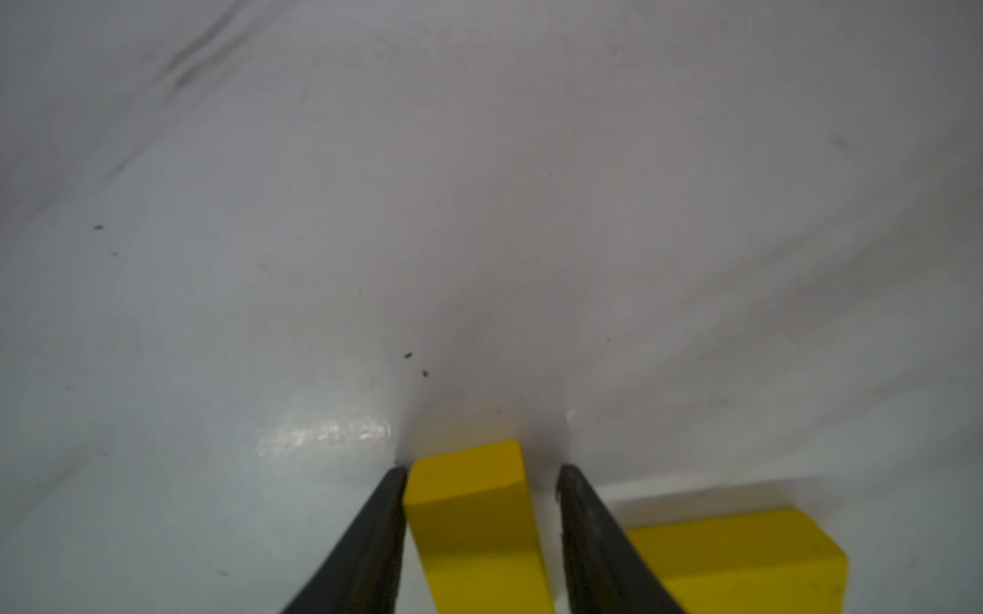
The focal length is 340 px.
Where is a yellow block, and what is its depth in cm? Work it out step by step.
Position in the image: (466, 500)
Endpoints: (419, 550), (535, 525)
Size in the image = √((535 − 419)² + (550 − 525)²) = 119 px
Real size ≈ 2.8 cm
Distance = focal length × real size / size in the image = 340 × 2.8 / 119 = 8.0 cm
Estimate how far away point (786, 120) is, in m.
0.075
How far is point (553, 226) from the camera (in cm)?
8.1
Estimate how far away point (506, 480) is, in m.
0.081
